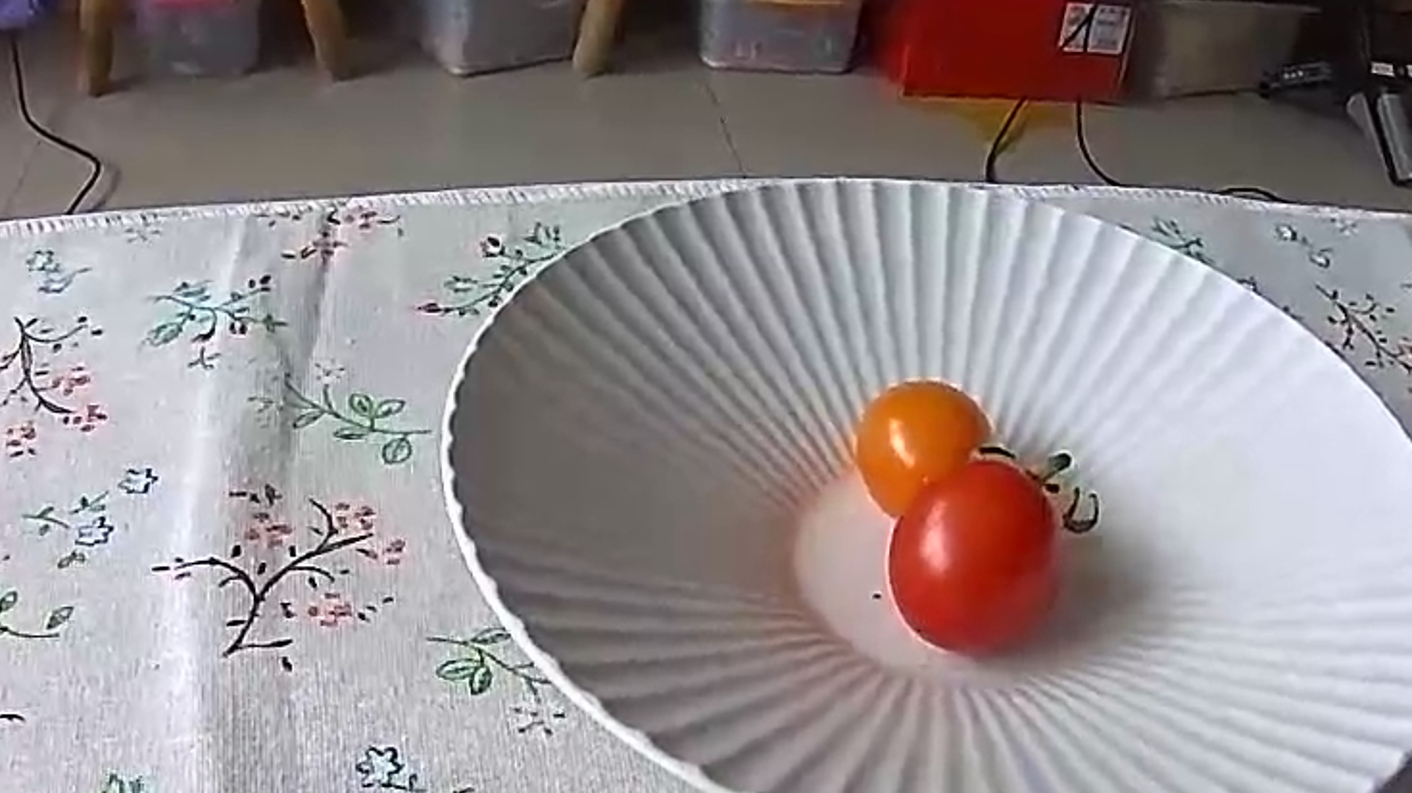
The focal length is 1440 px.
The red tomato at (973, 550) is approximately 3.2 centimetres in width.
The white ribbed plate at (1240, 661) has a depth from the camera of 26.6 centimetres.
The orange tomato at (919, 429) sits 29.7 centimetres from the camera.
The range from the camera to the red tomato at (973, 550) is 26.7 centimetres.
